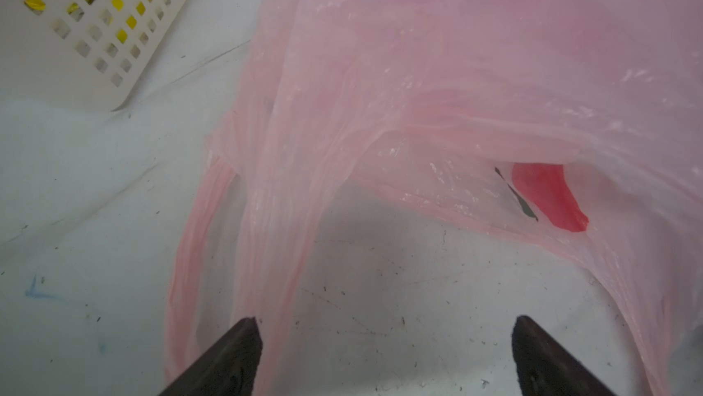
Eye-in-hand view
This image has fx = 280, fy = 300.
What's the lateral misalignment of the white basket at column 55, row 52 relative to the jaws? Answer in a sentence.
Measured sideways from the fingers, the position of the white basket at column 55, row 52 is 16.3 centimeters to the left.
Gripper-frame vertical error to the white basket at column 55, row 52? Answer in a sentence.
The up/down move of the end effector in its own frame that lines it up with the white basket at column 55, row 52 is 7.5 centimeters up.
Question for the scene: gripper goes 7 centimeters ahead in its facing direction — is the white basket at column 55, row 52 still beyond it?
Yes.
